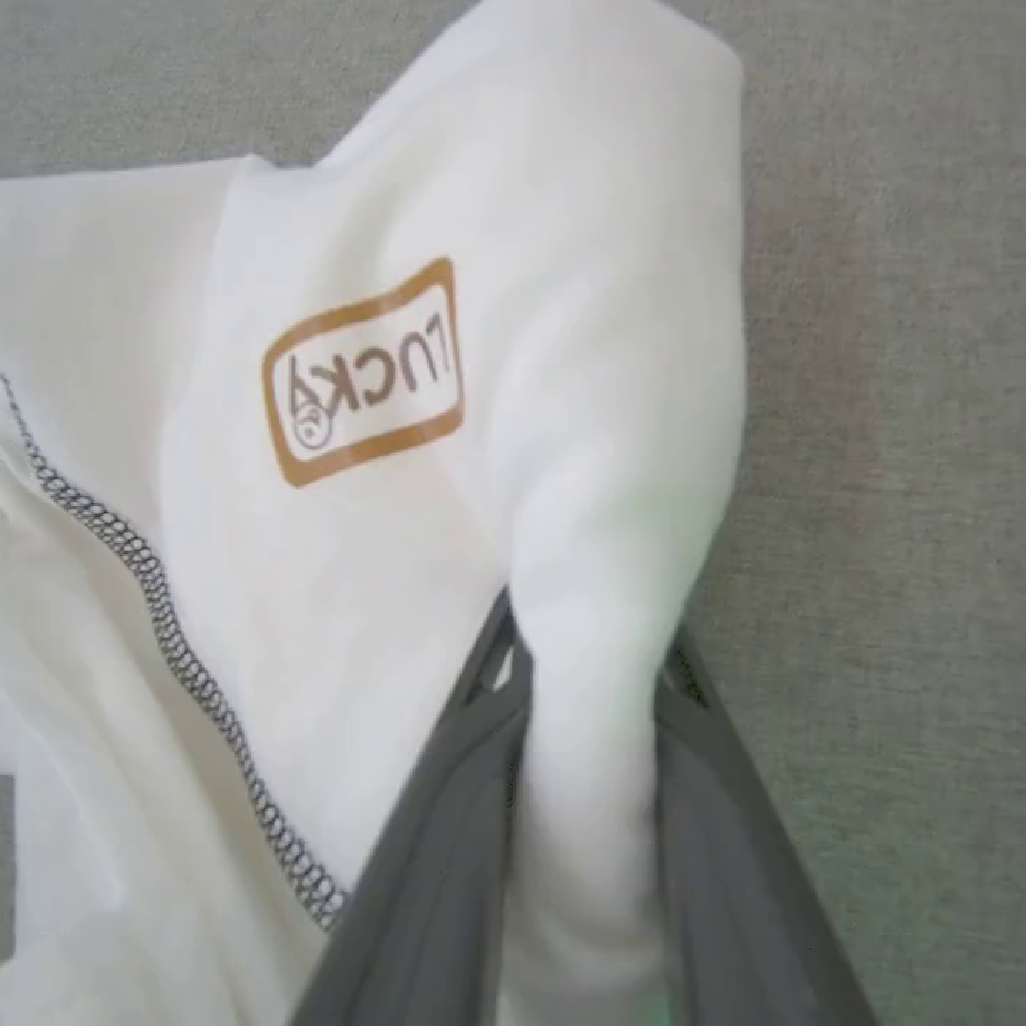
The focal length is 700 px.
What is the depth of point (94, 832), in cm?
11.8
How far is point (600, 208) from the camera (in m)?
0.081
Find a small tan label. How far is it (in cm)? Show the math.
Location: (362, 368)
Endpoints: (345, 307), (396, 452)
Size in pixels = √((396 − 345)² + (452 − 307)²) = 154 px
Real size ≈ 2.2 cm
Distance from the camera = focal length × real size ÷ size in pixels = 700 × 2.2 ÷ 154 = 10.0 cm
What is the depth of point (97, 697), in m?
0.123
